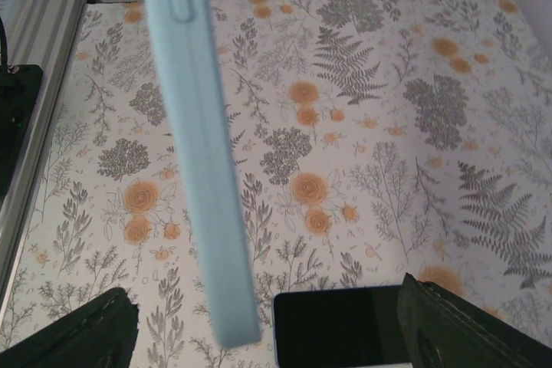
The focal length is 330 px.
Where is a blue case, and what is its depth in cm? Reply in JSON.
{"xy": [181, 30], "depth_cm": 6.3}
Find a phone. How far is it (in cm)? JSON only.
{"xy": [336, 329], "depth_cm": 31.5}
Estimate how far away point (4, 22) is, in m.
0.500
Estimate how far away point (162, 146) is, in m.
0.412
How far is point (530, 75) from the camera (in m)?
0.474
